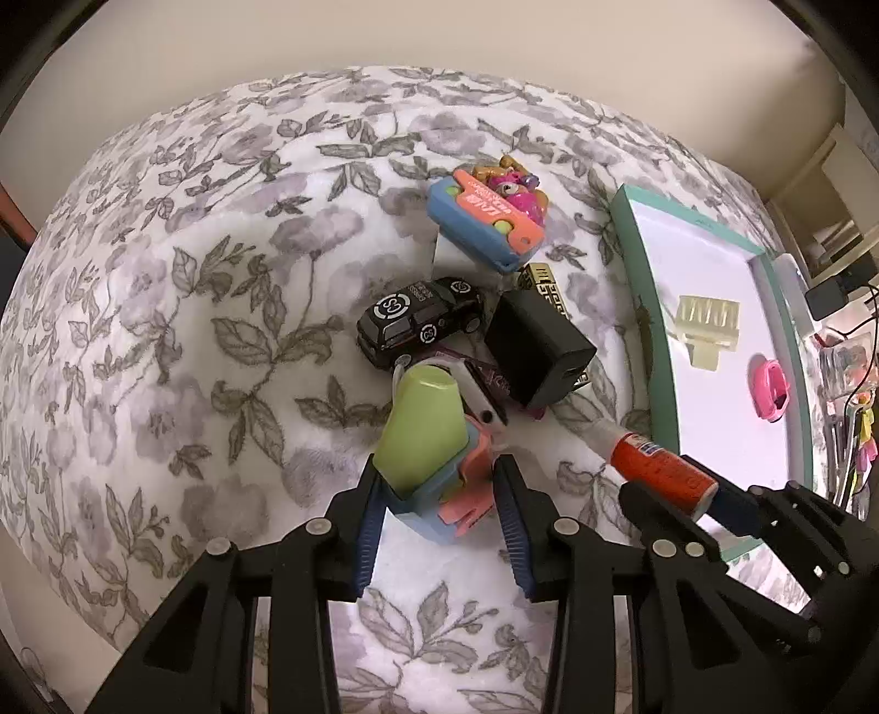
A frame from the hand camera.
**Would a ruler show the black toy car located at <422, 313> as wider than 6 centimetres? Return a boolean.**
False

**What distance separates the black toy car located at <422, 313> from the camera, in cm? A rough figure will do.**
~17 centimetres.

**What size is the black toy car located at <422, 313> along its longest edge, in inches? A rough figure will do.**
~3 inches.

